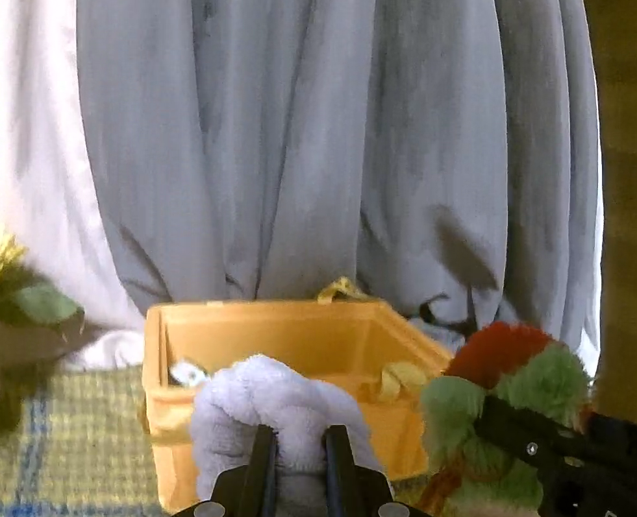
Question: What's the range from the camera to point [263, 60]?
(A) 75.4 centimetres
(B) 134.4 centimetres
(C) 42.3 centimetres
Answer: C

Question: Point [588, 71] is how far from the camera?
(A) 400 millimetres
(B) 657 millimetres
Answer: A

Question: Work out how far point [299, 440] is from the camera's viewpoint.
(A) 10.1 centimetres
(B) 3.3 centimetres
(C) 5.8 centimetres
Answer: A

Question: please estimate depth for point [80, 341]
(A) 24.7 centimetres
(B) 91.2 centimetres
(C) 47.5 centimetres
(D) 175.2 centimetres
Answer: C

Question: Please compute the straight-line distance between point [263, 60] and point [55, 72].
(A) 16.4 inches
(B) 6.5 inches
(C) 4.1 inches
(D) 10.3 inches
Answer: D

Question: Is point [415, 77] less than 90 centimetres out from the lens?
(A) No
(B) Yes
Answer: B

